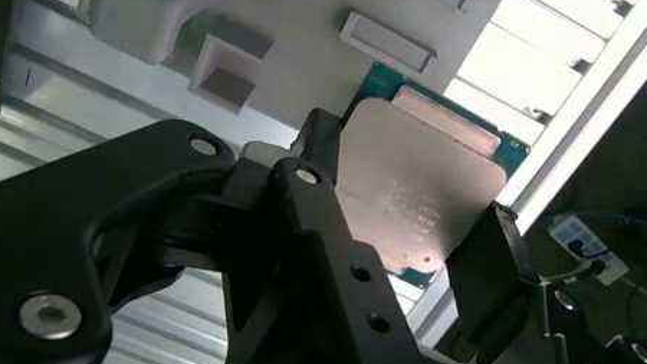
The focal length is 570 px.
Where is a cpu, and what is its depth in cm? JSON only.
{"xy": [414, 190], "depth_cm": 14.5}
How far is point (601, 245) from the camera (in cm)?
135.4
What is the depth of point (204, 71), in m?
0.324
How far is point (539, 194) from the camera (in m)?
0.402
